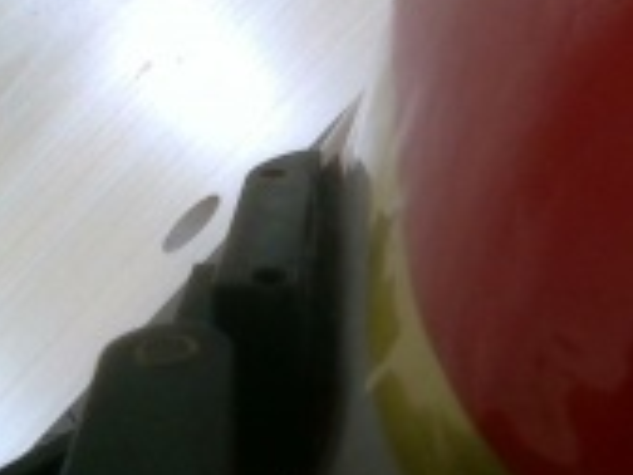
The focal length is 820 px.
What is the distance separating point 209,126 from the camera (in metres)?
0.469

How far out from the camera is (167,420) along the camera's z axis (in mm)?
66

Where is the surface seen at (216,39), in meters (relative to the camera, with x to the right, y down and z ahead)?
(-0.049, -0.097, 0.397)

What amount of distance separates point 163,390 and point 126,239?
42.0cm

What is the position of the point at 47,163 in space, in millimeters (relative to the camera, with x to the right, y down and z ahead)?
(-119, -33, 365)

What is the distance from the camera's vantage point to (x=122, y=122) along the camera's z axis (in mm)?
389

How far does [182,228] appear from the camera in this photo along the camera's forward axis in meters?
0.528

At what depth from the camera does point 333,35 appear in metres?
0.508

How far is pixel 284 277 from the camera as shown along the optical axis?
8.5cm

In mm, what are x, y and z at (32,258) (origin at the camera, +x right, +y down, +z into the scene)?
(-138, 9, 407)

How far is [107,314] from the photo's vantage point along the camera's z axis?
47.9 centimetres

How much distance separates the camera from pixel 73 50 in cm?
31.2

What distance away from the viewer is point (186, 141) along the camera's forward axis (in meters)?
0.459
